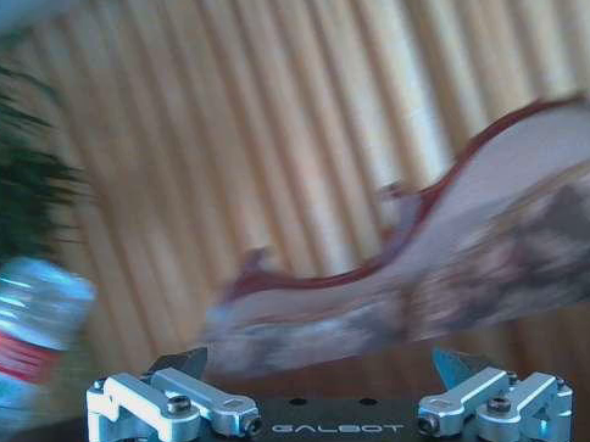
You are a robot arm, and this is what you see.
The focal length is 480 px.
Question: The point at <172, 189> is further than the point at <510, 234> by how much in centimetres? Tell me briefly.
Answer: 117 centimetres more distance.

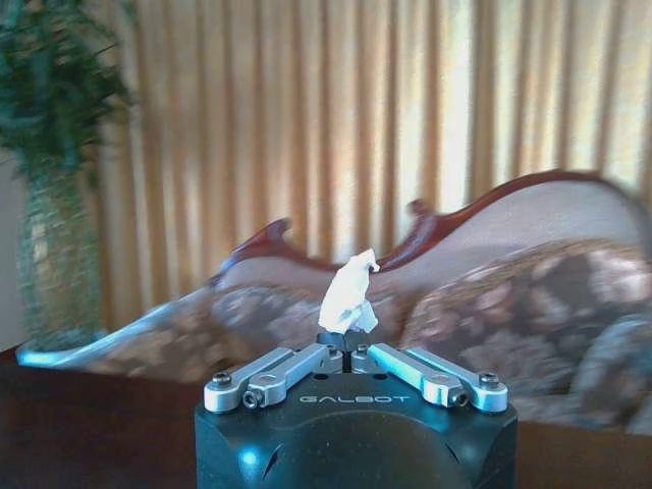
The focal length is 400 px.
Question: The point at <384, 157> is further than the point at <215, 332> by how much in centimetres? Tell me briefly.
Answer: 62 centimetres more distance.

